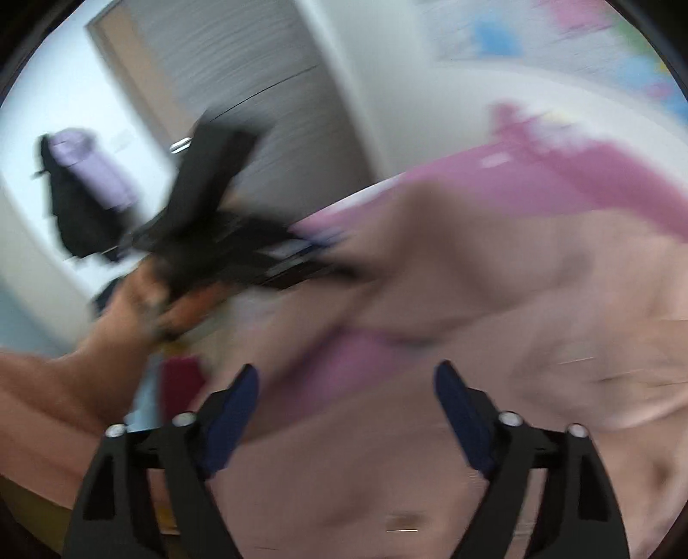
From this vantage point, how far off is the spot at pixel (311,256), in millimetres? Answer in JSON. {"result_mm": 190}
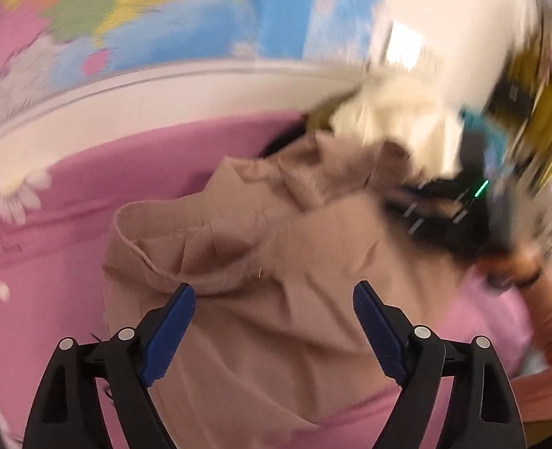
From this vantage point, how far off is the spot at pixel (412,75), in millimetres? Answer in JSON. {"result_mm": 351}
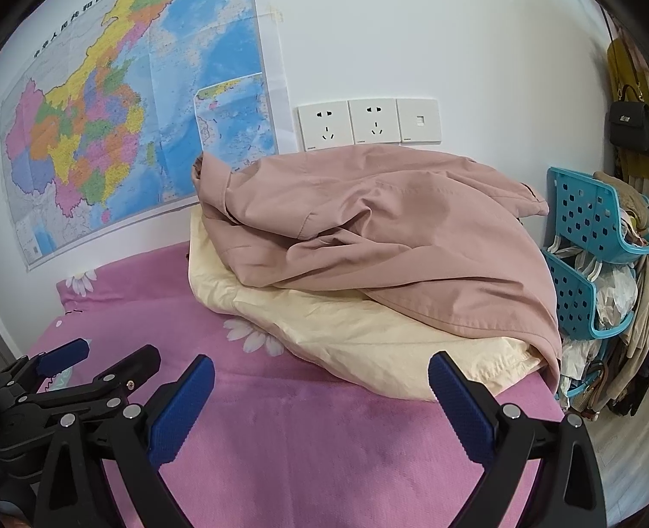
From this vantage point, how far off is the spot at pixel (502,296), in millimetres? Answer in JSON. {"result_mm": 213}
